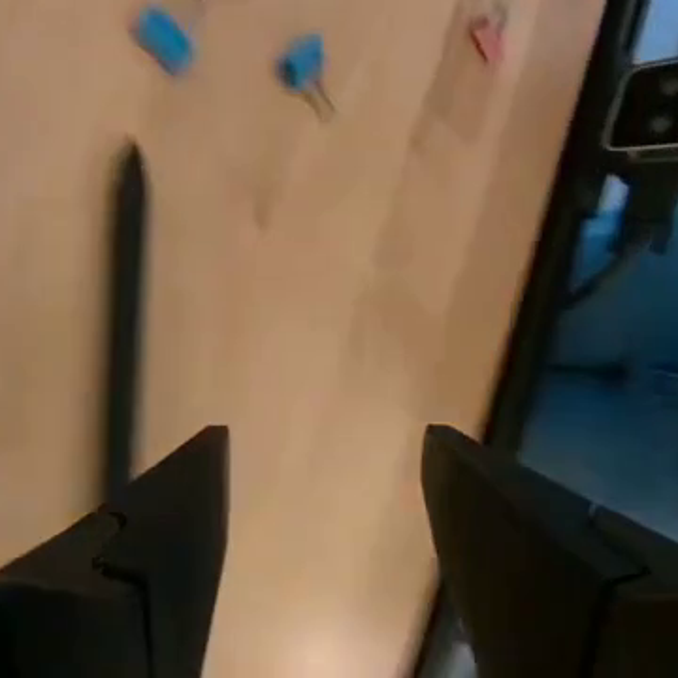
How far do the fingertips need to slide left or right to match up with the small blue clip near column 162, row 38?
left: 36 mm
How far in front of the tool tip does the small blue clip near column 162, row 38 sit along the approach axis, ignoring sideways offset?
92 mm
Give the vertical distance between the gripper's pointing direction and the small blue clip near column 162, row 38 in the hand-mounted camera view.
up: 78 mm
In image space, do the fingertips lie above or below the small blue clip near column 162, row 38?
below
